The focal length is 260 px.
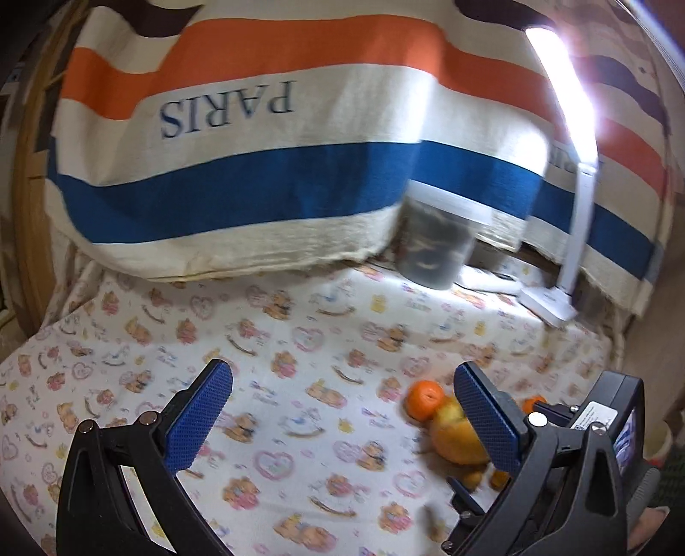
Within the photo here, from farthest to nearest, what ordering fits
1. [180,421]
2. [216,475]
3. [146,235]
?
1. [146,235]
2. [216,475]
3. [180,421]

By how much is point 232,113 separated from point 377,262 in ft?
0.730

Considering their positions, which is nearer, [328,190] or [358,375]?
[328,190]

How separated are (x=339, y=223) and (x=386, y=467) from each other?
238 millimetres

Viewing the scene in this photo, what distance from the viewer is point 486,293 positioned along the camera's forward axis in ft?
1.023

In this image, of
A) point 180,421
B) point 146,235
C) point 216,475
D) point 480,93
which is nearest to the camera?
point 180,421

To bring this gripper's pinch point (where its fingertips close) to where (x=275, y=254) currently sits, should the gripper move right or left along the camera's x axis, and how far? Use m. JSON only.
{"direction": "left", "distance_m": 0.056}

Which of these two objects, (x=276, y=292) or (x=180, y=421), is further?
(x=276, y=292)

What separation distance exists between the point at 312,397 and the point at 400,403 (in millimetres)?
110

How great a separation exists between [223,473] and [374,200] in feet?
0.904

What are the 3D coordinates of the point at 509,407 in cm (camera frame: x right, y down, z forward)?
(5.7, 4.1, 6.8)

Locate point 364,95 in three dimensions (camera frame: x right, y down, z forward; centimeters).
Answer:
(2.0, -16.0, 17.8)

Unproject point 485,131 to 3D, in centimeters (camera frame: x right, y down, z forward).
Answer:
(17.9, -19.2, 24.9)

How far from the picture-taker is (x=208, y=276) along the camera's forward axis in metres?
0.218

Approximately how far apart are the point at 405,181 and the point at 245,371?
274mm

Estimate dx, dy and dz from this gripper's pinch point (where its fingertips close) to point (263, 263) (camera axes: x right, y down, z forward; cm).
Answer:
(-6.8, -5.5, 9.5)

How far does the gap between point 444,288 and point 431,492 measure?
22.4 cm

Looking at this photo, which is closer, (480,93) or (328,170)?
(328,170)

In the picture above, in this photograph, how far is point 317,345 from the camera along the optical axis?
296 millimetres

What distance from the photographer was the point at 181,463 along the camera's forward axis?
0.059m

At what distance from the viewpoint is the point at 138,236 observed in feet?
0.640

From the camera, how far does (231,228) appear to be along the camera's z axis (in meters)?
0.211

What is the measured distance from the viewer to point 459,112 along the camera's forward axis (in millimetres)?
252

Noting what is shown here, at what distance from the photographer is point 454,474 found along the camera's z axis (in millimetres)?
207

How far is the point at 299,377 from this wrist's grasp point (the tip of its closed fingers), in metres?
0.187

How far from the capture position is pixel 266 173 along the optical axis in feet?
0.658

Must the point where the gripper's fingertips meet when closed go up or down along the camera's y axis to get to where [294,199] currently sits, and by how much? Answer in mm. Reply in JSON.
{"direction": "up", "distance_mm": 108}
